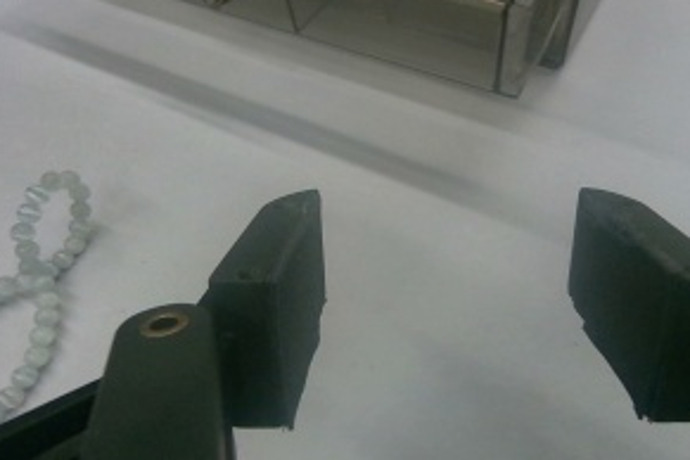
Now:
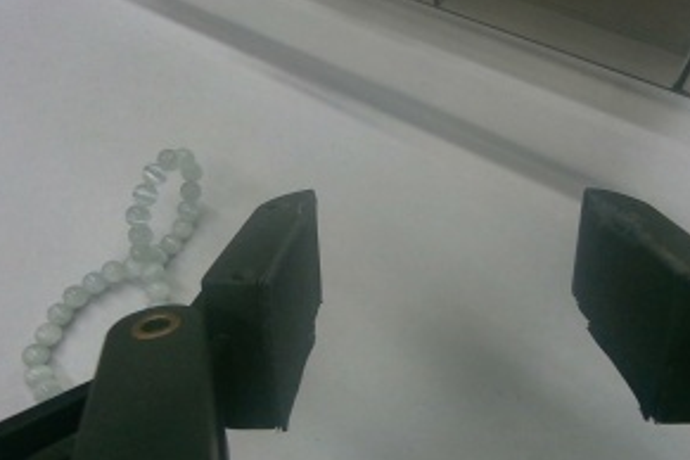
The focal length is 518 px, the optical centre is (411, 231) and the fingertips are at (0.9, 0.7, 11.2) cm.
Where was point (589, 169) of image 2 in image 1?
[448, 168]
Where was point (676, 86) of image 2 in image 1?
[495, 88]
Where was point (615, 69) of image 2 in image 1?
[445, 78]
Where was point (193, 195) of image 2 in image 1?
[83, 214]
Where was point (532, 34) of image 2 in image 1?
[378, 53]
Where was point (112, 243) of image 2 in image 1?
[1, 259]
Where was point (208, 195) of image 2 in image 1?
[99, 213]
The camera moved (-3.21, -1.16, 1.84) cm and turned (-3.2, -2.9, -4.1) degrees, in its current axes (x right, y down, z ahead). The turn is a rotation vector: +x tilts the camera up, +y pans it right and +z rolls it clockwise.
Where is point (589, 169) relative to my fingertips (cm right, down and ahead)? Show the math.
In image 1: (448, 168)
Lens distortion: small
Corrected for the turn = (448, 168) rotated by (3.2, 2.9, 4.1) degrees = (480, 142)
Disparity in x = 480 - 589 = -109 px
Pixels from centre = 480 - 411 = 69 px
Depth = (focal length · move right - pixels from centre · move ahead) / disparity = (518 · (-3.21) - 69 · 1.84) / (-109) = (-1662.78 - 126.96) / (-109) = -1789.74 / (-109) = 16.4 cm
Right of the camera = (x - centre x) · depth / focal length = (589 - 411) · 16.4 / 518 = 5.6 cm
Down from the camera = (y - centre y) · depth / focal length = (169 - 231) · 16.4 / 518 = -2.0 cm
From the fingertips = (right, down, depth) - fingertips = (5.6, -2.0, 16.4) - (0.9, 0.7, 11.2) = (4.7, -2.7, 5.2) cm
Between the fingers? no
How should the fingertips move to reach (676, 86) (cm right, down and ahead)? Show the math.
In image 1: (495, 88)
Lens distortion: small
Corrected for the turn = (495, 88) rotated by (3.2, 2.9, 4.1) degrees = (535, 62)
Disparity in x = 535 - 676 = -141 px
Pixels from centre = 535 - 411 = 124 px
Depth = (focal length · move right - pixels from centre · move ahead) / disparity = (518 · (-3.21) - 124 · 1.84) / (-141) = (-1662.78 - 228.16) / (-141) = -1890.94 / (-141) = 13.4 cm
Right of the camera = (x - centre x) · depth / focal length = (676 - 411) · 13.4 / 518 = 6.9 cm
Down from the camera = (y - centre y) · depth / focal length = (86 - 231) · 13.4 / 518 = -3.8 cm
From the fingertips = (right, down, depth) - fingertips = (6.9, -3.8, 13.4) - (0.9, 0.7, 11.2) = (6.0, -4.5, 2.2) cm
Between the fingers? no
